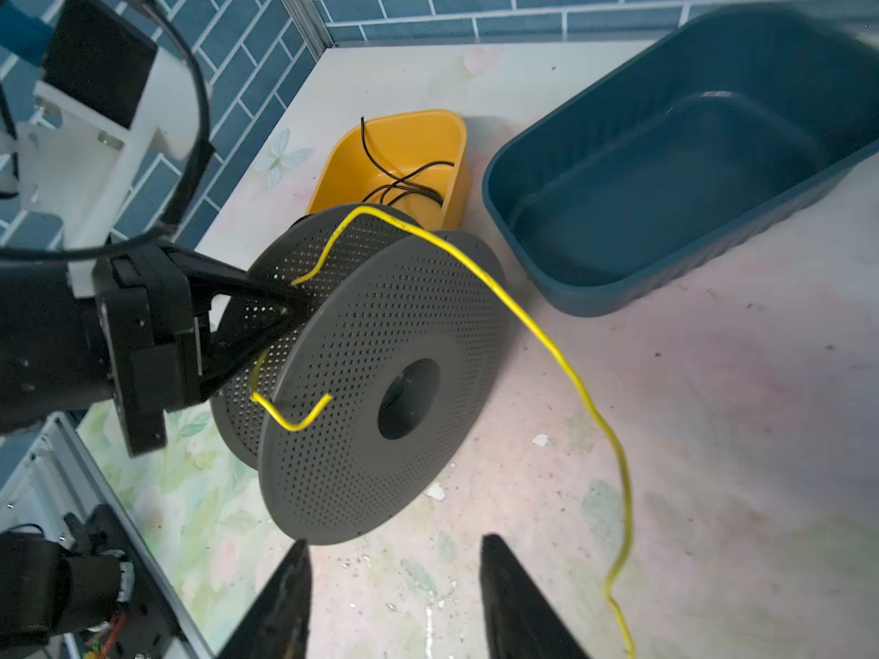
Prompt: How far do the arm's fingertips sit from the dark perforated spool at <410, 308>?
A) 12 centimetres B) 24 centimetres
Response: A

Prompt: Tell me the gap between the fingertips and the yellow bin at <410, 140>.
A) 120 centimetres B) 71 centimetres C) 42 centimetres
Response: C

Prompt: How far from the tips of my gripper is the blue bin at <721, 131>?
A) 28 centimetres B) 43 centimetres
Response: B

